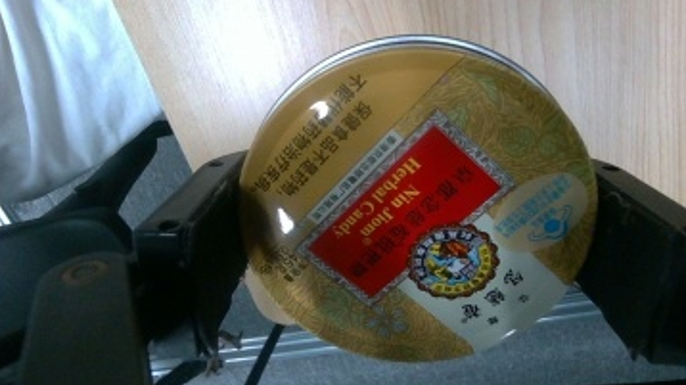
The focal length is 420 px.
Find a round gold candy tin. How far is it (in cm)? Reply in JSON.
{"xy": [418, 179], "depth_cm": 7.7}
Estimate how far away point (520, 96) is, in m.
0.07
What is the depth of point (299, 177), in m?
0.08
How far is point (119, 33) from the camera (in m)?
0.27
